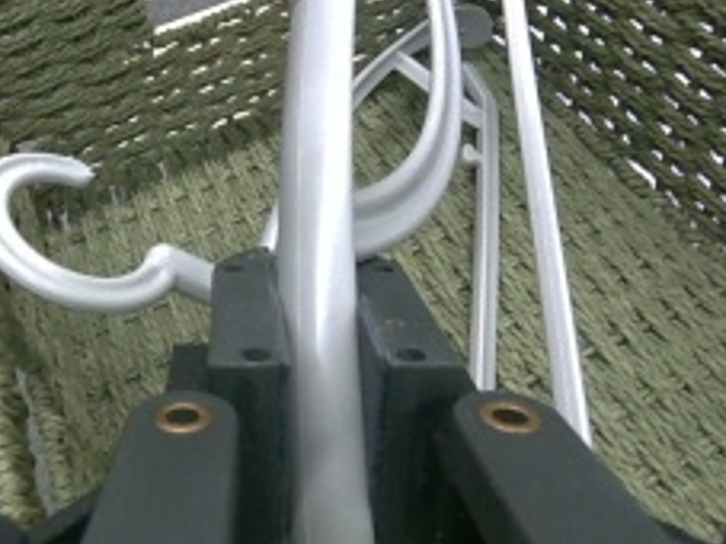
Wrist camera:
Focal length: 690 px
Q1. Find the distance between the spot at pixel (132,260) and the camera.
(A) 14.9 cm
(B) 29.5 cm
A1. (B) 29.5 cm

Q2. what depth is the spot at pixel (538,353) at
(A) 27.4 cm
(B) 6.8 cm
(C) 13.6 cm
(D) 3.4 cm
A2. (A) 27.4 cm

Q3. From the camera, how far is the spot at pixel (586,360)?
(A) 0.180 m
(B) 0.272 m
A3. (B) 0.272 m

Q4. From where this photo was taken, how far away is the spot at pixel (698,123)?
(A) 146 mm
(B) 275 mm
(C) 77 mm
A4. (B) 275 mm

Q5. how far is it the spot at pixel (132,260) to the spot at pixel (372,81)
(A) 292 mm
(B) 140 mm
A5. (B) 140 mm

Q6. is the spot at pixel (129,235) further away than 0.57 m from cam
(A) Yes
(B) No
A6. (B) No

